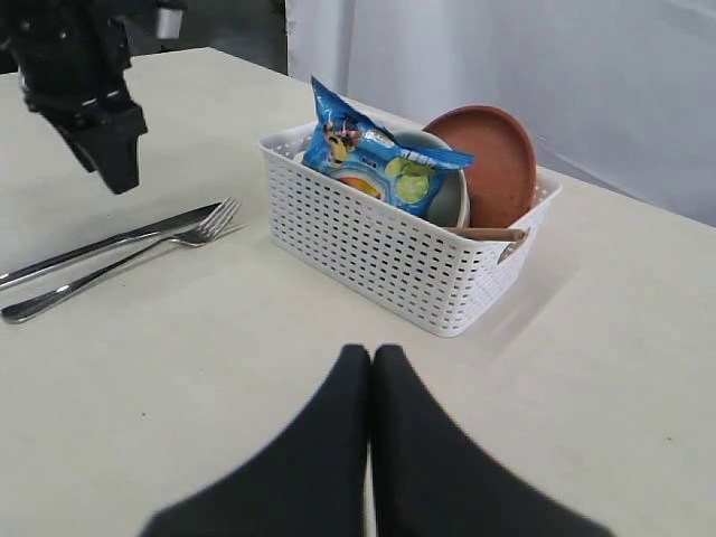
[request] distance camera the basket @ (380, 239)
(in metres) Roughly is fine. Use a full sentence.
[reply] The basket @ (380, 239) lies at roughly 0.40 metres from the camera.
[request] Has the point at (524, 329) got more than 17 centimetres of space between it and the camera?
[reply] yes
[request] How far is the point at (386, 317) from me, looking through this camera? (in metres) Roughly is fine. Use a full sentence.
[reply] Looking through the camera, the point at (386, 317) is about 0.42 metres away.
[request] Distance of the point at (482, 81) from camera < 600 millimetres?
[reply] no
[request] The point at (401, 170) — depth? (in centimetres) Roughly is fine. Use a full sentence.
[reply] The point at (401, 170) has a depth from the camera of 39 centimetres.
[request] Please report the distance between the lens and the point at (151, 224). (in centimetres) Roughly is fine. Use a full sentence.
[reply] The camera is separated from the point at (151, 224) by 50 centimetres.
